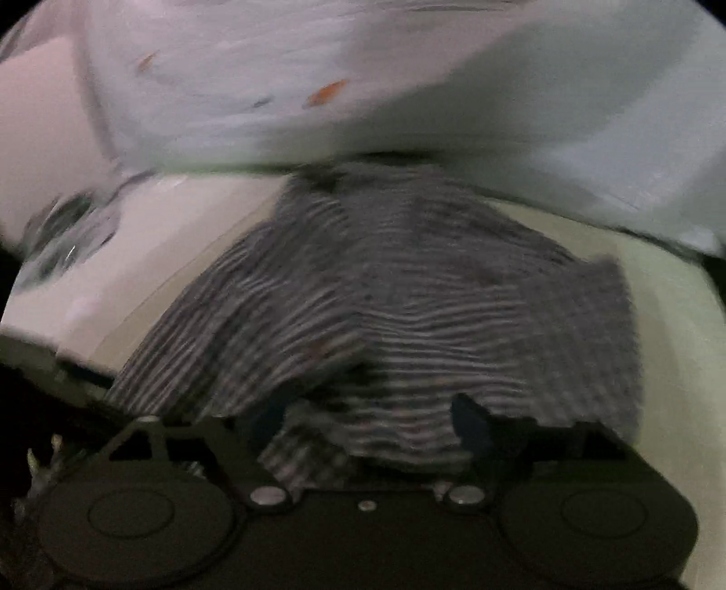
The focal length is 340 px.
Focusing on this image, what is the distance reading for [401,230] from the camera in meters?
0.316

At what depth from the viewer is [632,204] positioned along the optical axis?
1.062ft

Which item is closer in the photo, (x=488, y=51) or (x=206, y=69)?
(x=488, y=51)

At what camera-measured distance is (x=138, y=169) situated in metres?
0.632

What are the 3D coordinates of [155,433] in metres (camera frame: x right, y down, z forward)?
(-0.058, 0.032, 0.074)

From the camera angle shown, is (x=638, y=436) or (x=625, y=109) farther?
(x=625, y=109)

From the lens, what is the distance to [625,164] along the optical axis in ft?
0.996

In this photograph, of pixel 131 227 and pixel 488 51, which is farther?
pixel 131 227

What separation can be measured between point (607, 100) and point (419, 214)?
0.278 m

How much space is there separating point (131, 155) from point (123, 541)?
88.2cm

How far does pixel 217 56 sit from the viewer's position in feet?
1.278

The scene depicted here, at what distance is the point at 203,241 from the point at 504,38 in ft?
1.399

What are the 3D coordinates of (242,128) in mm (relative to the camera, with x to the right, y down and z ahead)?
(-208, -296, 457)

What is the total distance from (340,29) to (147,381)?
440 mm

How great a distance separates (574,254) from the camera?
1.049 ft

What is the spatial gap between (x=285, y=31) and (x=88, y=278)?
44.1 cm

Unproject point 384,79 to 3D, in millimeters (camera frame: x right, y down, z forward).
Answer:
(14, -288, 345)

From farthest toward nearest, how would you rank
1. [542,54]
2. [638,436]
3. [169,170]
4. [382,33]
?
[169,170] > [382,33] > [542,54] > [638,436]

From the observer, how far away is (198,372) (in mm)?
197

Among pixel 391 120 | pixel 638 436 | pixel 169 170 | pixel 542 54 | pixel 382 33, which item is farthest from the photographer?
pixel 169 170

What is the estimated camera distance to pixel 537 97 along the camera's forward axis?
0.991ft

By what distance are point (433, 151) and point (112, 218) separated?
598 mm

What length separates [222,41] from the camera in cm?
37.2
